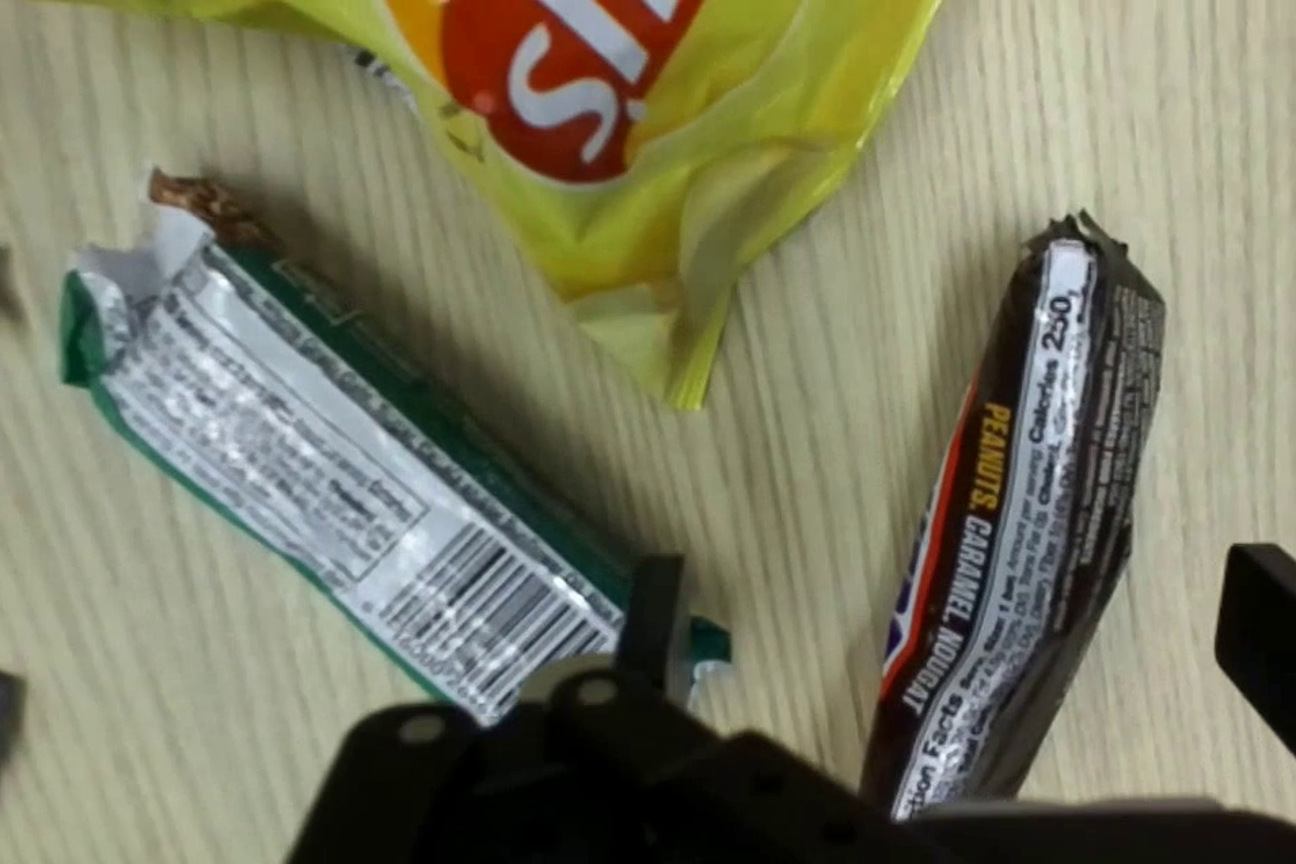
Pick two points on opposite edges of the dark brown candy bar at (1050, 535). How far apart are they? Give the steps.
True span: about 3.7 cm
Edges: (932, 494), (1127, 562)
Span in the image = sqrt((1127 - 932)^2 + (562 - 494)^2) = 207 px
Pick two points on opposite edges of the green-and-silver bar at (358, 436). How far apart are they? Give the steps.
True span: about 3.9 cm
Edges: (267, 546), (417, 366)
Span in the image = sqrt((417 - 267)^2 + (546 - 366)^2) = 234 px
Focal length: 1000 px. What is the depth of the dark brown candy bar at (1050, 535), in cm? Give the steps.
Distance = focal length * true span / span in the image = 1000 * 3.7 / 207 = 17.9 cm
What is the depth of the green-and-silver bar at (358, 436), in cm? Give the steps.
Distance = focal length * true span / span in the image = 1000 * 3.9 / 234 = 16.7 cm
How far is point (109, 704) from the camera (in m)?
0.197
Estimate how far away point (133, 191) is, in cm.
17.6
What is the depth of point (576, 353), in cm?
18.5
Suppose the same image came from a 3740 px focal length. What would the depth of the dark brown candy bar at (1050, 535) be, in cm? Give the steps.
Distance = focal length * true span / span in the image = 3740 * 3.7 / 207 = 66.9 cm
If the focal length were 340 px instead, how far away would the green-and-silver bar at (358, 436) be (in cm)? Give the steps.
Distance = focal length * true span / span in the image = 340 * 3.9 / 234 = 5.7 cm
